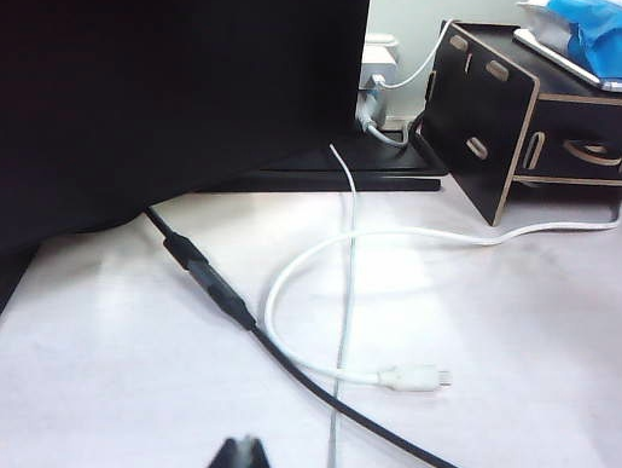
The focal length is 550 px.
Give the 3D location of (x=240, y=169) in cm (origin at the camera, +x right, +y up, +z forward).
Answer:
(-5.1, 4.7, 39.7)

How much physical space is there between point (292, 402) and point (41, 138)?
0.618 feet

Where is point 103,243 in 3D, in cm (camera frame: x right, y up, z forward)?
(-14.8, -0.7, 38.8)

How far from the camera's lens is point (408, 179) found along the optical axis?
497 millimetres

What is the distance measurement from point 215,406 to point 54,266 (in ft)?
0.534

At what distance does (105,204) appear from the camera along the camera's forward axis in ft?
1.094

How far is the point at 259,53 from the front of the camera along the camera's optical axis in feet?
1.162

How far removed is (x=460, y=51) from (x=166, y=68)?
29.6cm

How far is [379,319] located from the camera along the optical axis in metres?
0.342

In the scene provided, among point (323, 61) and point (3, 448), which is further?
point (323, 61)

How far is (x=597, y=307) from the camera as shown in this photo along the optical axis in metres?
0.371

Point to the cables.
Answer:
[301, 369]

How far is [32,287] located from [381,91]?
0.386 meters

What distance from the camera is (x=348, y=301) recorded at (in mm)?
355

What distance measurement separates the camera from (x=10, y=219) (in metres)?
0.294

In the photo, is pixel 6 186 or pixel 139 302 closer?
pixel 6 186

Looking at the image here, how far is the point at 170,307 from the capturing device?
0.336 metres

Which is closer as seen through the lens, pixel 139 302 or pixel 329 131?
pixel 139 302
